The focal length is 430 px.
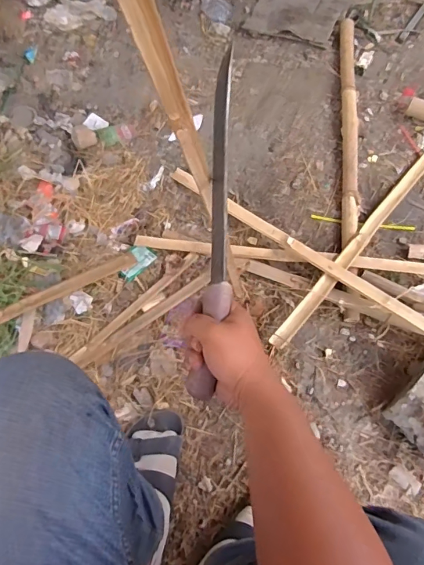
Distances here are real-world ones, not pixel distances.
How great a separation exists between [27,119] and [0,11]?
40.9 cm

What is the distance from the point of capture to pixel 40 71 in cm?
119.2

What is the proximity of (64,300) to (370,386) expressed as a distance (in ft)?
2.133

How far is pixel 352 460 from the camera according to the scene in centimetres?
78.6

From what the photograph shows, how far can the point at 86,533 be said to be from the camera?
411 millimetres

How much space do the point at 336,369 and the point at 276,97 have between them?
29.36 inches

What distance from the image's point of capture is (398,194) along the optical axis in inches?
40.18

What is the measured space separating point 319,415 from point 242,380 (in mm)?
467

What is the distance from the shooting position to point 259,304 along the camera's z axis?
37.10 inches

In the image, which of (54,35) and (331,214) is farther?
(54,35)

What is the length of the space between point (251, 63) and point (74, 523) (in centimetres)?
119.7

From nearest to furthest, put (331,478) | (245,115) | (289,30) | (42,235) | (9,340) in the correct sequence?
(331,478), (9,340), (42,235), (245,115), (289,30)

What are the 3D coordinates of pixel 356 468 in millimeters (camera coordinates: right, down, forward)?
(260, 334, 778)

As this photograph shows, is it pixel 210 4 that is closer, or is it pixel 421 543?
pixel 421 543

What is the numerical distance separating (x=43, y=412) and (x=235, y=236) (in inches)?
26.28

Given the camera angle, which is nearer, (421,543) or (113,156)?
(421,543)

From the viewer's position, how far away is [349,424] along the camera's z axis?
0.820 meters

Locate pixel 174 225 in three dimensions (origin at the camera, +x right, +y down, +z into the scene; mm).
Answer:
(-88, -133, 1021)

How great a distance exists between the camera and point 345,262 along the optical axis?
913 millimetres

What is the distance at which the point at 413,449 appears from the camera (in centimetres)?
78.3

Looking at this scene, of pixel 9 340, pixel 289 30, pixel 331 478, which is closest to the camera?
pixel 331 478

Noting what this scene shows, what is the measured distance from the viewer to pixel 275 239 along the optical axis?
96.7 centimetres

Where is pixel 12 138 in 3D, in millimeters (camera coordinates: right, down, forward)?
(-500, -360, 1086)
